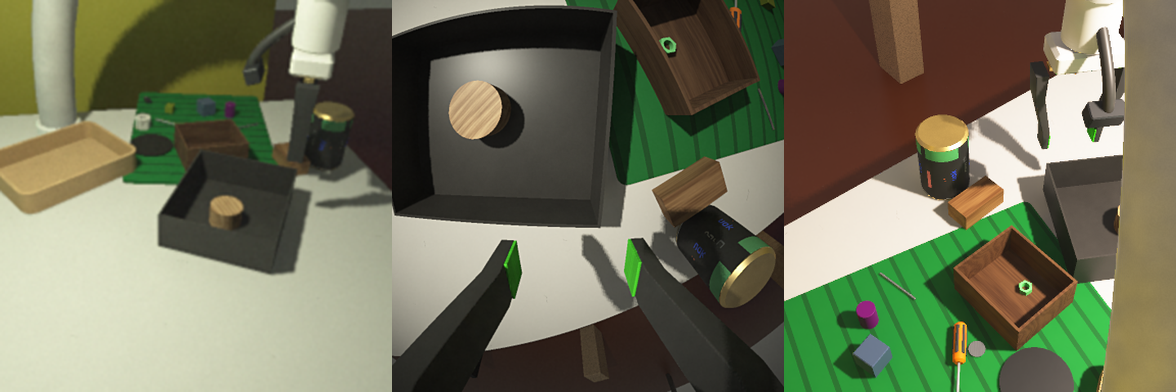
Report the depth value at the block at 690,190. Around 20.1 cm.
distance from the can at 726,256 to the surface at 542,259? Around 19.9 cm.
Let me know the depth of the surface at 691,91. Around 19.1 cm.
